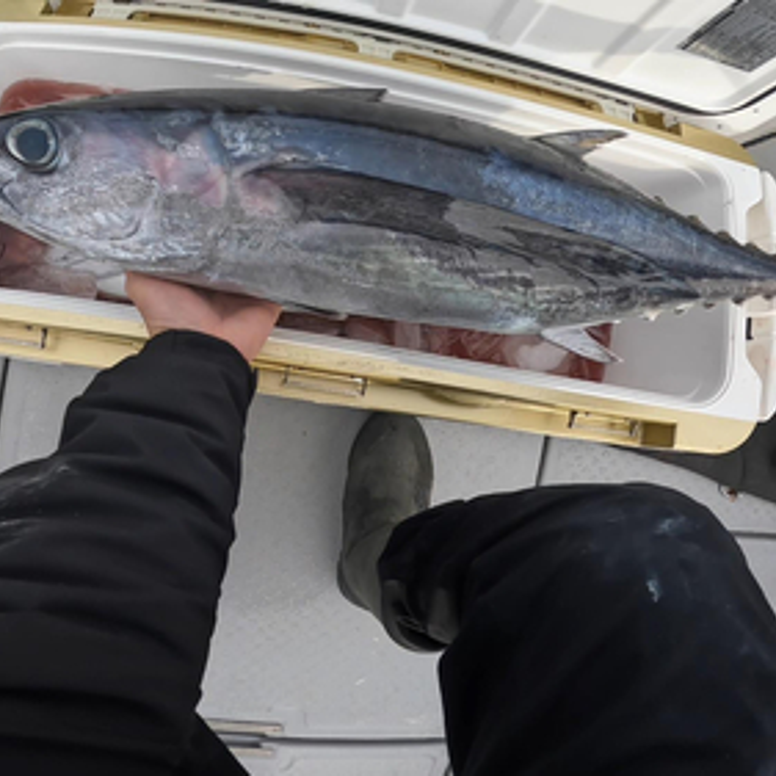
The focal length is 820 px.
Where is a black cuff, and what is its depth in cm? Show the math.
Location: (202, 352)
Opposite edges: (153, 338), (255, 374)
Apparent size = √((255 - 153)² + (374 - 338)²) = 108 px
Physical size ≈ 9.3 cm
Distance = focal length × physical size / apparent size = 820 × 9.3 / 108 = 70.6 cm
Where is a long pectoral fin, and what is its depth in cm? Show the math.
Location: (476, 233)
Opposite edges: (255, 172), (691, 299)
Apparent size = √((691 - 255)² + (299 - 172)²) = 454 px
Physical size ≈ 41.6 cm
Distance = focal length × physical size / apparent size = 820 × 41.6 / 454 = 75.1 cm
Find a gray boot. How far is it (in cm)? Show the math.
Location: (379, 498)
Opposite edges: (354, 603), (404, 415)
Apparent size = √((404 - 354)² + (603 - 415)²) = 195 px
Physical size ≈ 23.8 cm
Distance = focal length × physical size / apparent size = 820 × 23.8 / 195 = 100.1 cm
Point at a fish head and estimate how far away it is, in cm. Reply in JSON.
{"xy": [48, 175], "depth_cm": 67.6}
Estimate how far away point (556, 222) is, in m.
0.755
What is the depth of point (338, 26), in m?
0.872
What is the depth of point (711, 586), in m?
0.645
